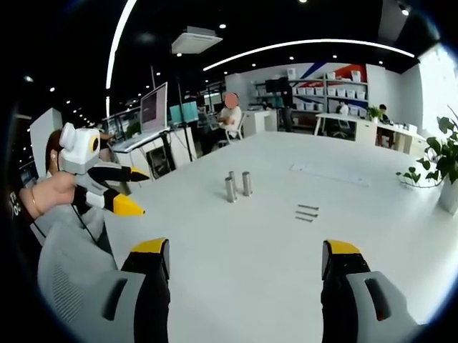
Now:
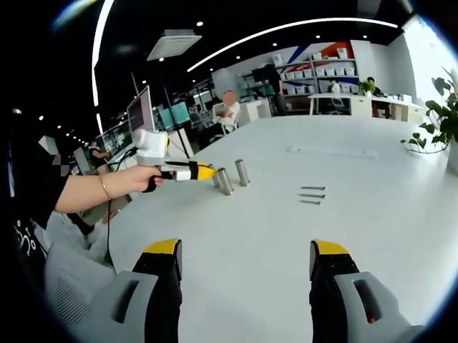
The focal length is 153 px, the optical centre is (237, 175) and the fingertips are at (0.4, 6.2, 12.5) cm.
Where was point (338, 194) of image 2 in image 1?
[330, 215]
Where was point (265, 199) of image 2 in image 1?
[264, 211]
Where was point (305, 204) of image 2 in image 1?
[299, 220]
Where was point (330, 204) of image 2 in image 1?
[322, 223]
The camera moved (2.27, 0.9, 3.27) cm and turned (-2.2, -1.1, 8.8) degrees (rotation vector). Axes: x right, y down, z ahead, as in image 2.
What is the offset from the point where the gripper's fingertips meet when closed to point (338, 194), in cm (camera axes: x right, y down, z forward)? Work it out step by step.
Match in image 1: (330, 215)
Lens distortion: too large to triangulate
Depth by eye: about 25.5 cm
Right of the camera: about 19.9 cm
Down from the camera: about 3.8 cm
Offset = (right, down, depth) - fingertips = (19.9, 3.8, 25.5) - (0.4, 6.2, 12.5) = (19.5, -2.4, 13.0) cm
Would closing now pinch that exact spot? no
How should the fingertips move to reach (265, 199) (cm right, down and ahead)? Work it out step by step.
Match in image 1: (264, 211)
Lens distortion: small
Corrected for the turn = (264, 211) rotated by (2.2, 1.1, -8.8) degrees = (272, 200)
Parallax in x = 272 - 265 = 7 px, too small to triangulate
Depth by eye: about 30.9 cm
Right of the camera: about 5.6 cm
Down from the camera: about 5.1 cm
Offset = (right, down, depth) - fingertips = (5.6, 5.1, 30.9) - (0.4, 6.2, 12.5) = (5.2, -1.1, 18.4) cm
Would closing now pinch that exact spot? no
